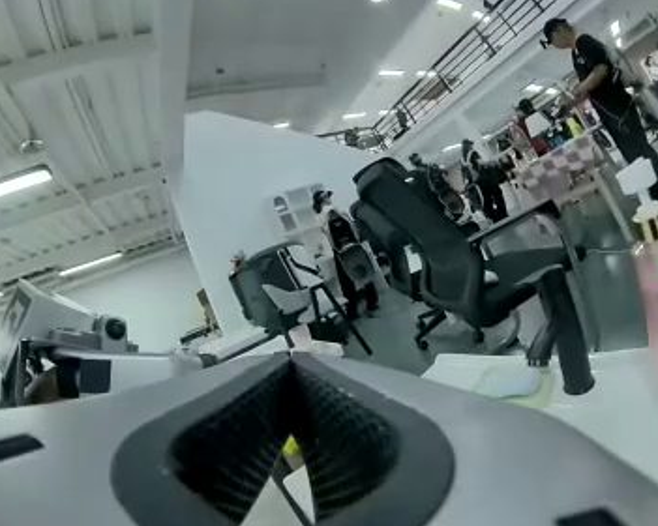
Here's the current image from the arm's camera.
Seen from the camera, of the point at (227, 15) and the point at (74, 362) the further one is the point at (227, 15).
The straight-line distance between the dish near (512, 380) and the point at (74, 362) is 1.8 feet.
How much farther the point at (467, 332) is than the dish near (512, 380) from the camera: 4.5 feet.
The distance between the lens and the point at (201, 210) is 9.7 feet.
